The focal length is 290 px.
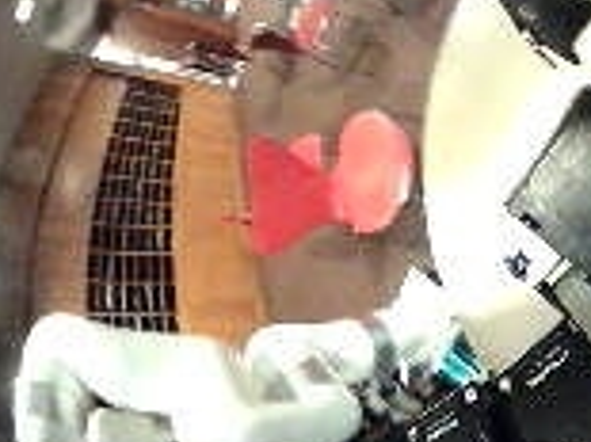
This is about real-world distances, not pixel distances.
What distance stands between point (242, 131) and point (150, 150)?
1302mm

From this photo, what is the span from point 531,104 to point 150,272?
10.042ft

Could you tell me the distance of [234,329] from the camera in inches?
108.95

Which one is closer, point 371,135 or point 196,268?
point 371,135

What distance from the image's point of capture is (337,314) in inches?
75.39

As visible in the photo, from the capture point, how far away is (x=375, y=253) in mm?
1571

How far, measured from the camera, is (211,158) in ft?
12.164

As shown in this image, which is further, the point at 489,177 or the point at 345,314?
the point at 345,314

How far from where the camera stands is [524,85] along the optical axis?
271mm

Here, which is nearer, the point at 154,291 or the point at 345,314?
the point at 345,314

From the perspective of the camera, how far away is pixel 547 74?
24.0cm

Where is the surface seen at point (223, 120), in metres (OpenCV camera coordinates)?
(-1.080, -1.381, 4.102)

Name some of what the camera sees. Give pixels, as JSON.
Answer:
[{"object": "red chair", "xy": [337, 177]}]

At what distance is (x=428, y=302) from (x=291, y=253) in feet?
6.703

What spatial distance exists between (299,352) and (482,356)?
9.94 inches

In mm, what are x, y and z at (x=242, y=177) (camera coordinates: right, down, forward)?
(-684, -535, 3763)

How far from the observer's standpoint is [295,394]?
0.989 ft

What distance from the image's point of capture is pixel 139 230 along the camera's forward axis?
2.896m
